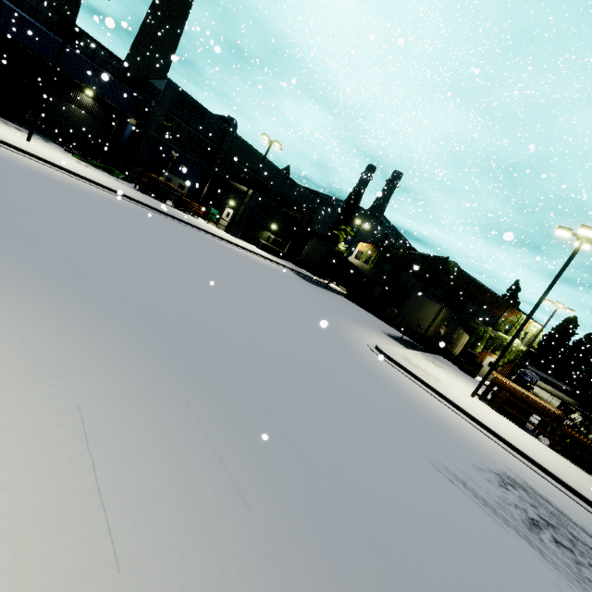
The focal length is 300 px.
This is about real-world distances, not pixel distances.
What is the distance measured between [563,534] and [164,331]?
1041 centimetres

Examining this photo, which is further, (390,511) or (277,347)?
(277,347)

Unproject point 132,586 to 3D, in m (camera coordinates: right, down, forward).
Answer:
(-1.26, 2.24, 2.28)

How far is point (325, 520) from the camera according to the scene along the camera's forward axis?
380cm

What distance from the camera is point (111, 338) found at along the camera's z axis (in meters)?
4.98

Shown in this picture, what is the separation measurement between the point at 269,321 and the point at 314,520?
7.24m

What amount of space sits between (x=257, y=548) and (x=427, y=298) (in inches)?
872

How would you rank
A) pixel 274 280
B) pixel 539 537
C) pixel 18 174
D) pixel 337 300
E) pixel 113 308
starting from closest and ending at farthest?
pixel 113 308
pixel 539 537
pixel 18 174
pixel 274 280
pixel 337 300

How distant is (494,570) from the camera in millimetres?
4598

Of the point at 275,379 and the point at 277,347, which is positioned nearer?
the point at 275,379

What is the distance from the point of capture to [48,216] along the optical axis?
8766mm

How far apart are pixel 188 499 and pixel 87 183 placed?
19.5 m

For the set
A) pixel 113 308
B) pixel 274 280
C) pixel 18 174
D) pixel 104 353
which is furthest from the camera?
pixel 274 280

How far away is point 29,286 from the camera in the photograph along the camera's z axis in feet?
16.9

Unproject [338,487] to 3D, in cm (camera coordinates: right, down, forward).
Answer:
(64, 291, 451)

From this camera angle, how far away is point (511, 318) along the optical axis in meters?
31.5

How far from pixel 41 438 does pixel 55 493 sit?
631mm

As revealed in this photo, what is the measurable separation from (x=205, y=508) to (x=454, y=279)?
38.5 m

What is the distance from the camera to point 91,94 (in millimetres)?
29938

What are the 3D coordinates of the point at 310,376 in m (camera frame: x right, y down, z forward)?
(0.38, 2.15, 7.95)

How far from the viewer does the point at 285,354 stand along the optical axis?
27.6 feet

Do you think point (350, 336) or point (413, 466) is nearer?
point (413, 466)

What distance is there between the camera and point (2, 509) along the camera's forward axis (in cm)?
230
